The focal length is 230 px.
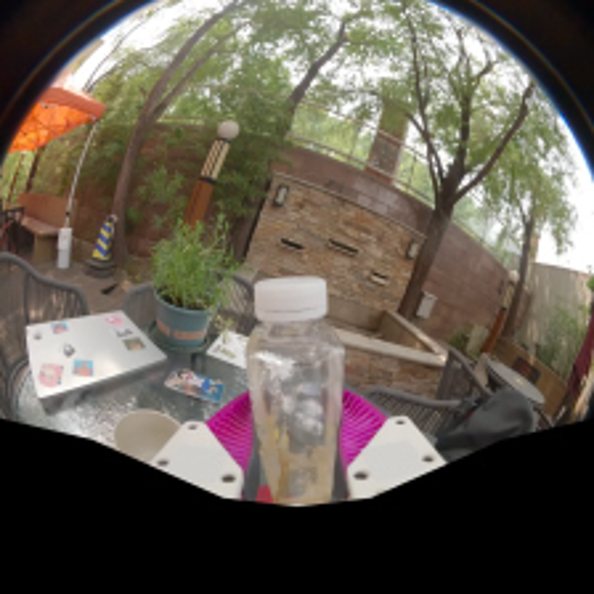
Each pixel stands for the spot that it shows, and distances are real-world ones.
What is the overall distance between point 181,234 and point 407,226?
3686mm

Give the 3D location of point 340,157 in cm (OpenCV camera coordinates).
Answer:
(64.8, -210.7, 305.5)

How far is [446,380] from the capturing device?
1242mm

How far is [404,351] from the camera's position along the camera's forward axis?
76.93 inches

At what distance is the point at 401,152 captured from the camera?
3078mm

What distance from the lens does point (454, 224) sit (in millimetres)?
3456

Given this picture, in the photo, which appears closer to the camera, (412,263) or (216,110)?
(216,110)

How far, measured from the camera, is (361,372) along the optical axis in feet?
6.015

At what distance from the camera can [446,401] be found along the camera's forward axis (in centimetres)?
61.7

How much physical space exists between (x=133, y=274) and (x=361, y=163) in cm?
369.9

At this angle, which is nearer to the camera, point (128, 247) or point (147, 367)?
point (147, 367)

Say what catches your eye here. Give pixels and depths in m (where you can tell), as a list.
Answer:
- slim post (208,165): 1.969 m
- bushy green plant (189,261): 0.414 m
- blue pot (184,316): 0.420 m
- white tray-like board (96,346)
- glass-topped table (80,399)
- stone structure (346,245): 3.334 m

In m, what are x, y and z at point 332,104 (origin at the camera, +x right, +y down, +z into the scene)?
(0.535, -2.967, 2.632)

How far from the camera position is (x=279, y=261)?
10.782ft

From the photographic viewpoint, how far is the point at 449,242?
355.4cm

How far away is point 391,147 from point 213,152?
2864 mm

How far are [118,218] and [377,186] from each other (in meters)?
3.826

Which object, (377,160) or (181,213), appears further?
(377,160)
